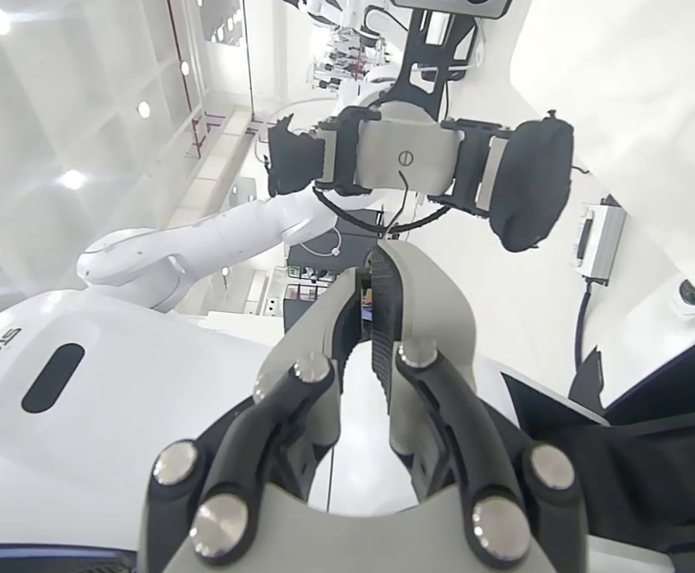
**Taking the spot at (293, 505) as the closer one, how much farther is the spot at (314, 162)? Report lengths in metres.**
0.113 m.

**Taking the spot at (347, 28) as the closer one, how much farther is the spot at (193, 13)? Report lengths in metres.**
3.915 m.

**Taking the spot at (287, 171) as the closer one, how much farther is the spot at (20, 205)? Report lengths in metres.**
4.336 m.

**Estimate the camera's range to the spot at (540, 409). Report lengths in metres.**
About 0.602 m.

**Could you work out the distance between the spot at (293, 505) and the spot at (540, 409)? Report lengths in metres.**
The distance is about 0.646 m.

